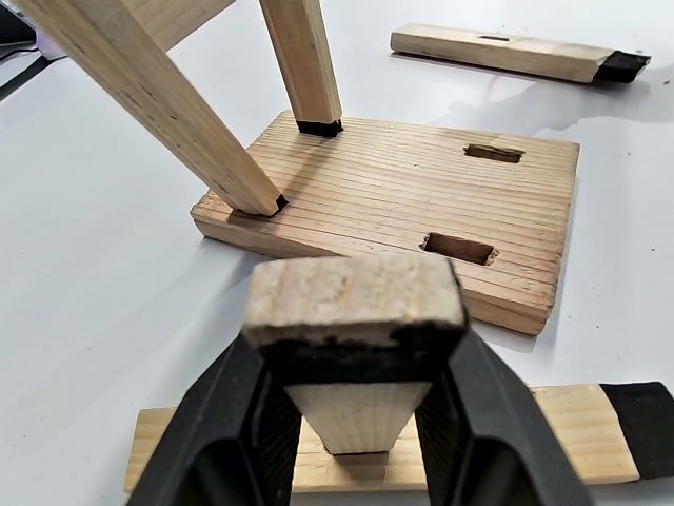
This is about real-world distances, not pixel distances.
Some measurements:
The direct distance between the spot at pixel 349,189 and the spot at pixel 608,250 works out to 6.2 inches.
The estimated depth of the spot at pixel 5,292 from the camera is 9.0 inches.
The 3D distance between the spot at pixel 600,313 and the spot at pixel 568,330 comes to 0.8 inches.
The camera sees the spot at pixel 608,250 at a depth of 7.3 inches.
Given the spot at pixel 349,189 and the spot at pixel 600,313, the farther one from the lens is the spot at pixel 349,189.
As the crow flies, the spot at pixel 5,292 to the spot at pixel 503,189 is 13.8 inches.
